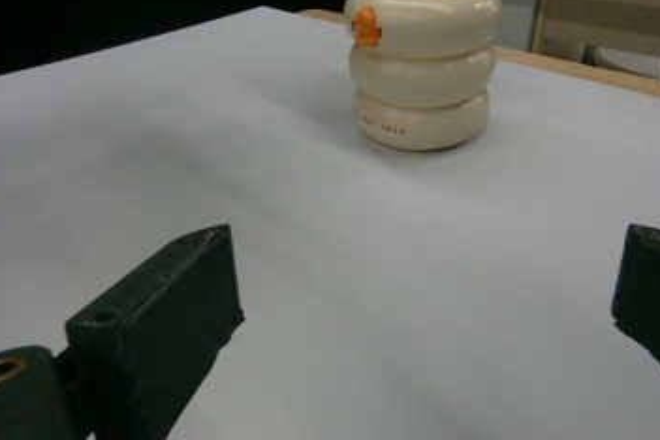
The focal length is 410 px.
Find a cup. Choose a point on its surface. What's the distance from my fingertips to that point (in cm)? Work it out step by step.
Where the fingertips would meet: at (420, 237), depth: about 11.2 cm
Cup: at (424, 59), depth: about 24.8 cm
Ahead = object depth - fingertip depth = 24.8 - 11.2 = 13.6 cm
Right of the fingertips: about 1.3 cm
Down from the fingertips: about -10.0 cm
Distance = sqrt(ahead^2 + right^2 + down^2) = sqrt(13.6^2 + 1.3^2 + (-10.0)^2) = 16.9 cm
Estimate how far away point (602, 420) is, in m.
0.148
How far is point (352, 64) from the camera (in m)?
0.278
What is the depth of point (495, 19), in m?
0.253
